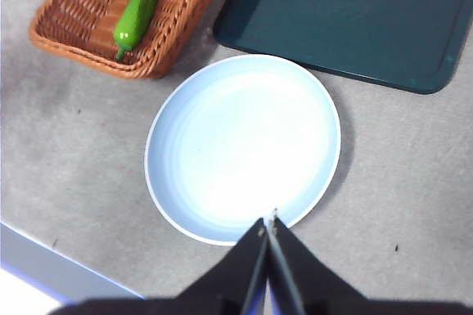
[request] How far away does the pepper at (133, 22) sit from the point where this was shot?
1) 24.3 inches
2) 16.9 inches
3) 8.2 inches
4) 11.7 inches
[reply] 2)
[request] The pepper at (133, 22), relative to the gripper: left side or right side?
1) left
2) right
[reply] 1)
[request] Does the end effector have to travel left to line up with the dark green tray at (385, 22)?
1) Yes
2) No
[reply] 2)
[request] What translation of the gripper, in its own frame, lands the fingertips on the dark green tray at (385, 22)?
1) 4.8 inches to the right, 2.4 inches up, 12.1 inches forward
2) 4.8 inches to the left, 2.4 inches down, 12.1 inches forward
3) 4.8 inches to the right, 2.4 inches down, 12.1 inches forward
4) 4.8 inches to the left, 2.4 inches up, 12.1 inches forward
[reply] 1)
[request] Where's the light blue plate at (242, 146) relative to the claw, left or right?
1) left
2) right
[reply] 1)
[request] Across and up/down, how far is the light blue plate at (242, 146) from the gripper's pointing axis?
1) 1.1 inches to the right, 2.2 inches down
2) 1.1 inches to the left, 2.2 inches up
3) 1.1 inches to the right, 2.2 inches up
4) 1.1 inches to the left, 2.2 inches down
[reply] 4)
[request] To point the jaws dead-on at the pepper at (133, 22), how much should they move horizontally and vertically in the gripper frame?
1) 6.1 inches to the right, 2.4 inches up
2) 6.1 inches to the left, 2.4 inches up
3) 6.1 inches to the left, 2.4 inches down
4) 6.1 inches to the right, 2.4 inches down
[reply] 2)
